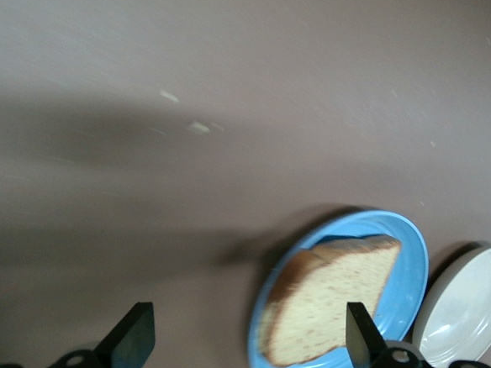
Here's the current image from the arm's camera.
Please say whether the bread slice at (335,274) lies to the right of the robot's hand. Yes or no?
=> yes
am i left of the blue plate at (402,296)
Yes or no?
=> yes
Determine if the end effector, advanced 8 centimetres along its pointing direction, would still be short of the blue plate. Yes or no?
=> yes
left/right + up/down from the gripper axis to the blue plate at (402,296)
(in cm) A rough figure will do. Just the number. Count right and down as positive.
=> [15, 7]
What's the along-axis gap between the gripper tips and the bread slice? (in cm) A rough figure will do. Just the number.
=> 9
